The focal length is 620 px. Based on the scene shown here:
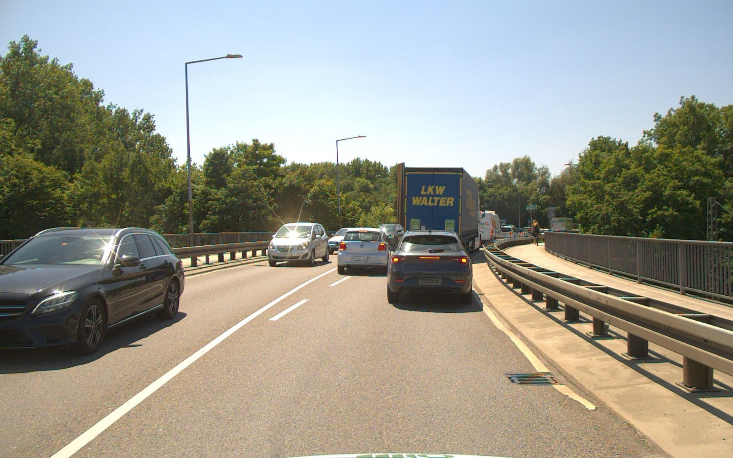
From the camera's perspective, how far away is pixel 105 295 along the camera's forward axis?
751 centimetres

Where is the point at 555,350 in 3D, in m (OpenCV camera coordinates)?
(2.22, 1.45, 7.50)

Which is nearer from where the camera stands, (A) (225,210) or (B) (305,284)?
(B) (305,284)

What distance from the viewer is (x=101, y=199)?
5699cm

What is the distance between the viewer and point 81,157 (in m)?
69.0

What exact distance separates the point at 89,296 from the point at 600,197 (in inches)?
2461

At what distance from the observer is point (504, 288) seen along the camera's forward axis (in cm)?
1457

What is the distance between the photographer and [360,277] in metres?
19.0

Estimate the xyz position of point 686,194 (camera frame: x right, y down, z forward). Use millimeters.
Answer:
(33307, -3164, 65434)

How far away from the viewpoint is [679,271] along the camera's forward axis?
1197cm

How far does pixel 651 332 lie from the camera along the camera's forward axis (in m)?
5.69

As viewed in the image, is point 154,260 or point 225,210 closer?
point 154,260

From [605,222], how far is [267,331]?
55429 millimetres

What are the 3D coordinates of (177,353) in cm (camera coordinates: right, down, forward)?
(-234, 148, 741)

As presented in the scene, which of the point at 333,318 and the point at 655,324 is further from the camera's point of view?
the point at 333,318

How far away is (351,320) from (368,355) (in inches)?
116

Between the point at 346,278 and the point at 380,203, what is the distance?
47132 millimetres

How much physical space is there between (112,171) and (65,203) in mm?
5587

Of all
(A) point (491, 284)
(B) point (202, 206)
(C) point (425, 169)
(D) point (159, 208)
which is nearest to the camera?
(A) point (491, 284)

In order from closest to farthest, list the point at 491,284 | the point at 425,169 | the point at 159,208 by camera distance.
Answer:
the point at 491,284
the point at 425,169
the point at 159,208

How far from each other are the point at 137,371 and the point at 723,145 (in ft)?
278

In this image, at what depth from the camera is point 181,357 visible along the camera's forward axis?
725 centimetres

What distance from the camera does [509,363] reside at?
7.15 meters
